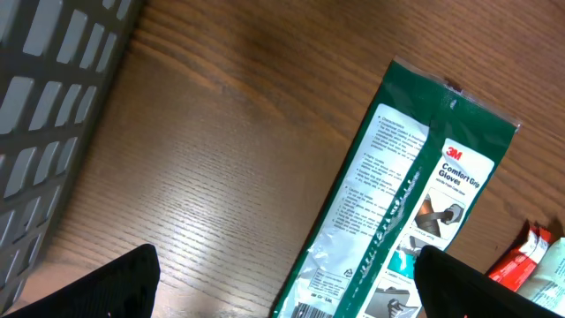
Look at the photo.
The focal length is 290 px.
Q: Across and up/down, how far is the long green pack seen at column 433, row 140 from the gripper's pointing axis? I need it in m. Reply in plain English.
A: The sideways and vertical offset from the gripper's axis to the long green pack seen at column 433, row 140 is 0.132 metres right and 0.024 metres down.
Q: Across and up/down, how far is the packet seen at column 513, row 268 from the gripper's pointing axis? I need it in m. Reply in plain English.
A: The in-plane displacement from the gripper axis to the packet seen at column 513, row 268 amounts to 0.231 metres right and 0.152 metres down.
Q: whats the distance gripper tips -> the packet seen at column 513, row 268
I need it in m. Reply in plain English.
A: From the fingertips, the distance to the packet seen at column 513, row 268 comes to 0.308 metres.
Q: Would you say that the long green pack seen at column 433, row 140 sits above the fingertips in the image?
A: Yes.
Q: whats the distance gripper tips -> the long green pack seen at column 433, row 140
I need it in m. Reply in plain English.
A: From the fingertips, the distance to the long green pack seen at column 433, row 140 comes to 0.212 metres.
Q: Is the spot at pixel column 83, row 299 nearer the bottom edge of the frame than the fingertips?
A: Yes.
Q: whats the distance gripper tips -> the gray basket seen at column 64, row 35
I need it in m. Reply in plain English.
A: From the fingertips, the distance to the gray basket seen at column 64, row 35 comes to 0.145 metres.
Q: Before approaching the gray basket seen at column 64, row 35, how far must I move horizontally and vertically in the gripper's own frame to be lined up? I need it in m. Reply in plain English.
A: To line the gripper up with the gray basket seen at column 64, row 35 in its own frame, it should move 0.104 metres left and 0.066 metres up.
